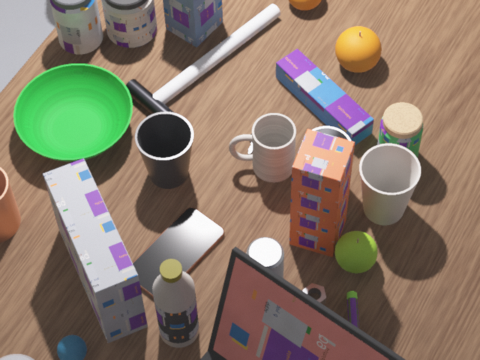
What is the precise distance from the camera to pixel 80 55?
201.5cm

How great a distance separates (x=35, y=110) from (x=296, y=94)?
1.417ft

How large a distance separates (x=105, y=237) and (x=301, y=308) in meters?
0.30

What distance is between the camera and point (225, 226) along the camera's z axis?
1.82m

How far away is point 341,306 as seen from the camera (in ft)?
5.73

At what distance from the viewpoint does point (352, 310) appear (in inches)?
67.97

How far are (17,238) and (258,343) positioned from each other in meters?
0.44

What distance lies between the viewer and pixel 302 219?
5.676 ft

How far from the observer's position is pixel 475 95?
1954mm

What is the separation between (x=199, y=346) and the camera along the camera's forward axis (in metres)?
1.72

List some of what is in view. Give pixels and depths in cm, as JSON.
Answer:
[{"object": "bottle", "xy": [175, 304], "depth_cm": 160.3}, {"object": "hammer", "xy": [200, 64], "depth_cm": 196.7}]

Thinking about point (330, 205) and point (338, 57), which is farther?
point (338, 57)

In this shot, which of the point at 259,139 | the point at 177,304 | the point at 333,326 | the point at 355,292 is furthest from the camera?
the point at 259,139

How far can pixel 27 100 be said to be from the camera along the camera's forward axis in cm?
191.9

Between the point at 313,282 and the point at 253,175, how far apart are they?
0.700 ft

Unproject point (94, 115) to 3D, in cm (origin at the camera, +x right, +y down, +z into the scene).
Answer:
(-24.0, -10.6, 194.0)

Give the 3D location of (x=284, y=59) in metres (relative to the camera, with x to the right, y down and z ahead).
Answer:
(0.074, -0.200, 1.951)

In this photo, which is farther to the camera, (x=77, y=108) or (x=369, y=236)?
(x=77, y=108)
